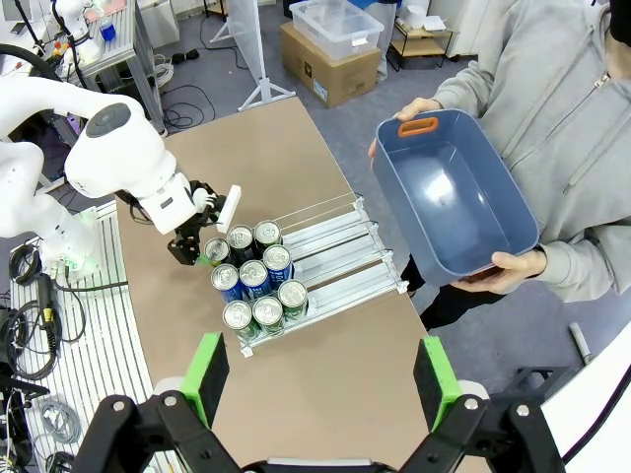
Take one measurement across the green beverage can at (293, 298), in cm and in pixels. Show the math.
Real span ≈ 4.7 cm
Edge pixels: (282, 303), (307, 294)
Span in pixels = √((307 - 282)² + (303 - 294)²) = 27 px
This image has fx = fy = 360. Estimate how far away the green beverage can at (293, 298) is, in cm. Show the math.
Distance = focal length · real span / span in pixels = 360 · 4.7 / 27 = 62.7 cm
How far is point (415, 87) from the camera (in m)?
2.275
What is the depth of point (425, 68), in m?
2.342
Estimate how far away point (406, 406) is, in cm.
66.4
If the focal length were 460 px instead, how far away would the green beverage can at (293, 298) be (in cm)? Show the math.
Distance = focal length · real span / span in pixels = 460 · 4.7 / 27 = 80.1 cm
